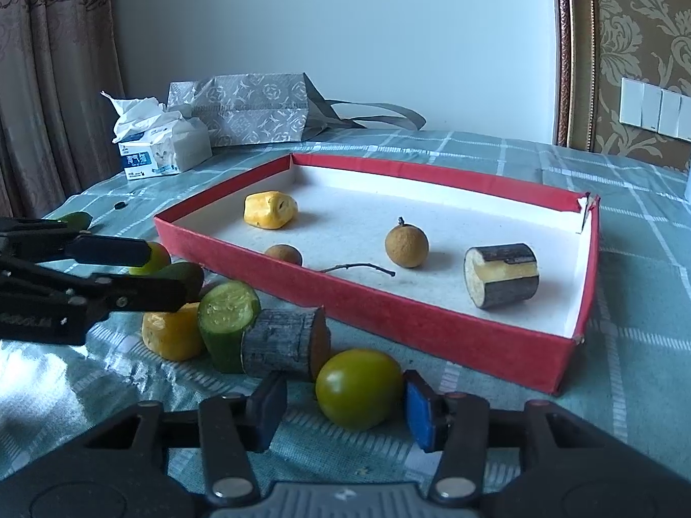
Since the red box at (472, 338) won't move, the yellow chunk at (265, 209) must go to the right in the image to meet it.
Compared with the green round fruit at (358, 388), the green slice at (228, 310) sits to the left in the photo.
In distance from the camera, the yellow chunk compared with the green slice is farther.
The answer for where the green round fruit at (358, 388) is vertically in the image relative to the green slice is down.
